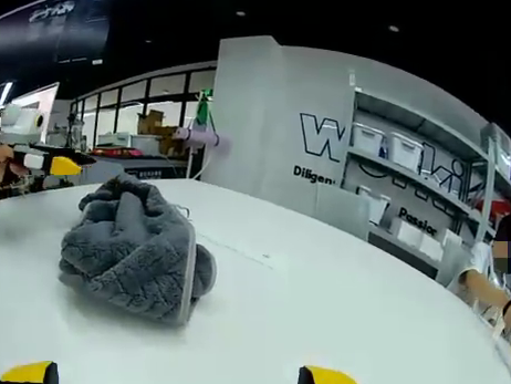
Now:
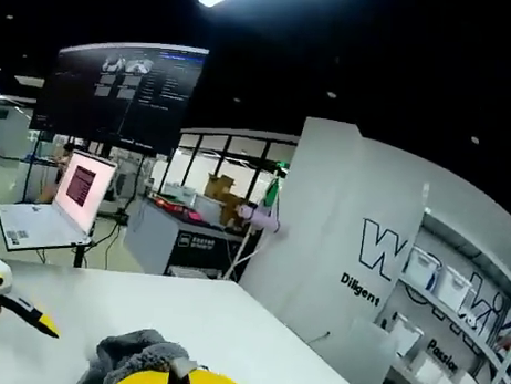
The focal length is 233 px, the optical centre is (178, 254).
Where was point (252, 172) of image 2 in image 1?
[179, 105]
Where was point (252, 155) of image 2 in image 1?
[175, 92]
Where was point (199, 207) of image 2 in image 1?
[137, 145]
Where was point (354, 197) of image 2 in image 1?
[284, 98]
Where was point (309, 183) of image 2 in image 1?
[237, 96]
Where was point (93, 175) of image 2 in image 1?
[37, 103]
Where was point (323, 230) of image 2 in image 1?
[262, 134]
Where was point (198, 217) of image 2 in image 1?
[139, 153]
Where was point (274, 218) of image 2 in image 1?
[212, 132]
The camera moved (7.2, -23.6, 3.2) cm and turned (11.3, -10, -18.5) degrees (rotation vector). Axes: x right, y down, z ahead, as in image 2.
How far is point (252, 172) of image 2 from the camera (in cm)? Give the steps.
Same point in image 1: (179, 105)
Lens distortion: too large to triangulate
Depth: about 358.2 cm
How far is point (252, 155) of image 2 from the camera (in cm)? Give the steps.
Same point in image 1: (175, 92)
Lens distortion: too large to triangulate
Depth: about 361.5 cm
